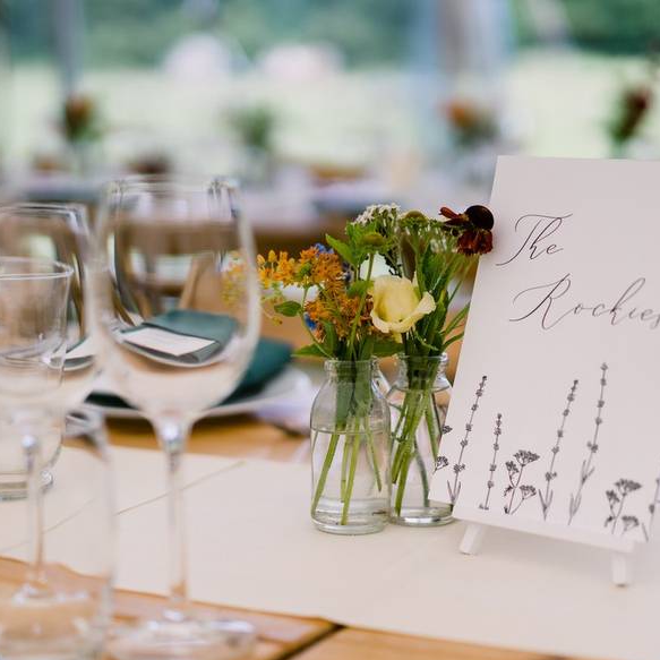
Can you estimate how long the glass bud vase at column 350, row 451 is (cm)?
9.7 cm
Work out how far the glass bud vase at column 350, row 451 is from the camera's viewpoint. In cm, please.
108.1 cm
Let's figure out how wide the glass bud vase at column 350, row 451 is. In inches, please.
1.6 in
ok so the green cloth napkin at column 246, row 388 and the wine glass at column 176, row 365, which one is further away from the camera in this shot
The green cloth napkin
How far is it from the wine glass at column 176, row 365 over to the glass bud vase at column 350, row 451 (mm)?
200 mm
